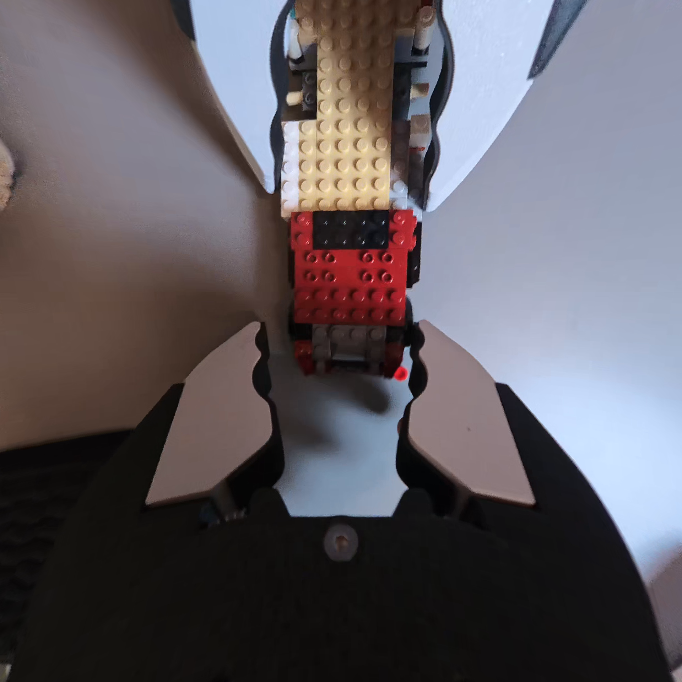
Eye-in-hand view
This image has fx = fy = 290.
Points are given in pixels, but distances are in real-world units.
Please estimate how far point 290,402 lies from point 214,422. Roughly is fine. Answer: around 8 centimeters
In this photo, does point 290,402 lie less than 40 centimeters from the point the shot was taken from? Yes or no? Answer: yes
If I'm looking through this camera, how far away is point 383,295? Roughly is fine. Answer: around 12 centimeters
